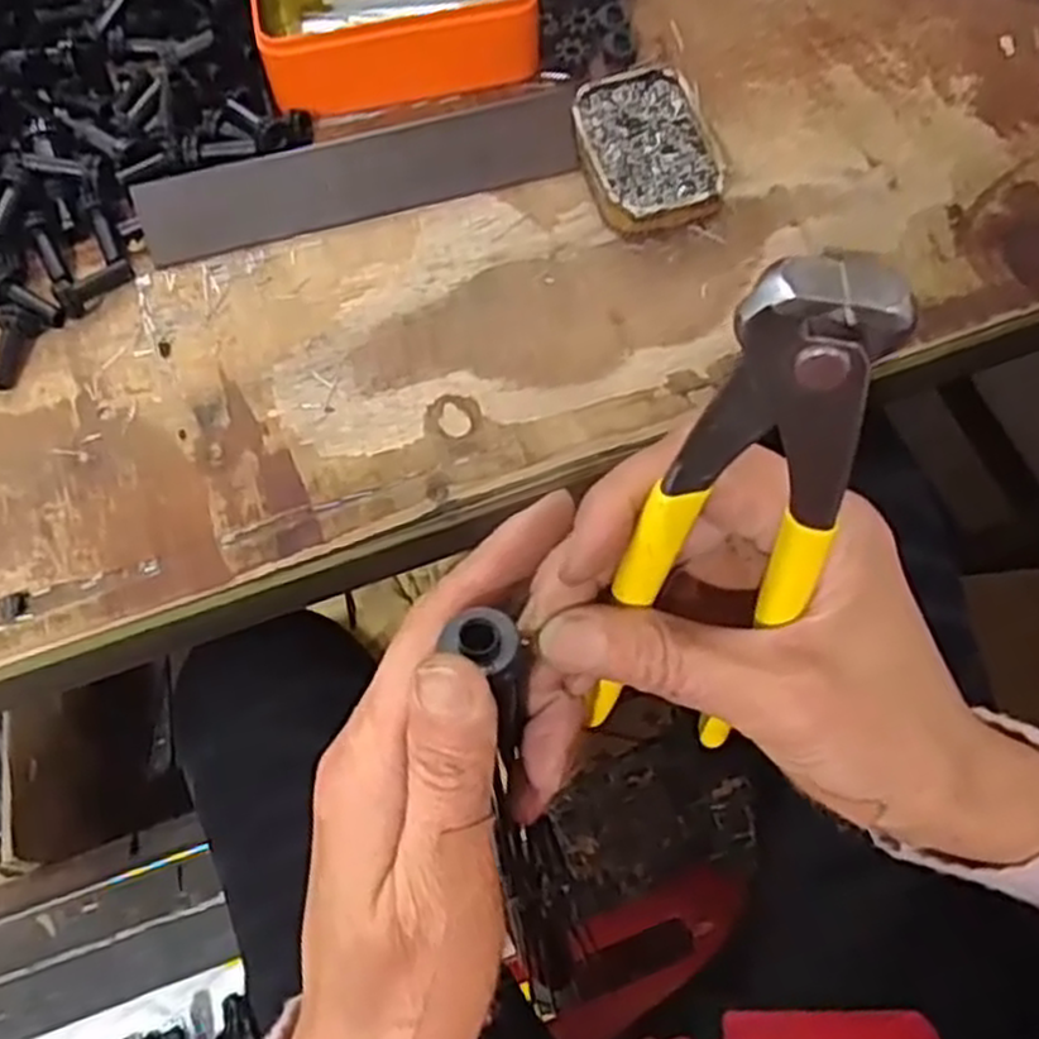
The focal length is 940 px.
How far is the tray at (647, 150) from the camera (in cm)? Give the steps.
Edge pixels: (623, 72), (674, 227)
Actual size ~ 8.1 cm
Size in the image = sqrt((674 - 623)**2 + (227 - 72)**2) = 163 px
Distance = focal length * actual size / size in the image = 940 * 8.1 / 163 = 46.7 cm
